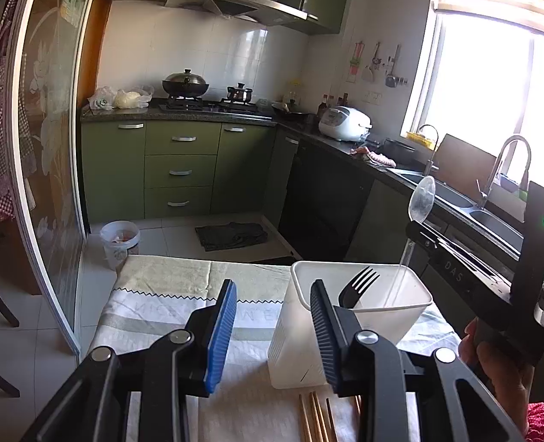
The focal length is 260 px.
Depth of pixel (x=445, y=85) from the viewer?
A. 1.27 metres
B. 0.35 metres
C. 0.66 metres
-> A.
How far is pixel (x=65, y=289) located from pixel (x=160, y=328)?
A. 3.87 metres
B. 0.91 metres
C. 1.88 metres
-> B.
Depth-wise, pixel (x=65, y=289) or pixel (x=302, y=362): which comes first?
A. pixel (x=302, y=362)
B. pixel (x=65, y=289)
-> A.
What distance separates pixel (x=388, y=182) from the camera?
A. 1.64 metres
B. 1.04 metres
C. 0.41 metres
D. 0.66 metres
-> B.
Looking at this photo, is pixel (x=144, y=21) or pixel (x=160, y=328) farther from where the picture was taken?
A. pixel (x=160, y=328)
B. pixel (x=144, y=21)
-> B.
Need depth of pixel (x=378, y=82) from the camera.
A. 1.12 metres
B. 1.59 metres
-> B.
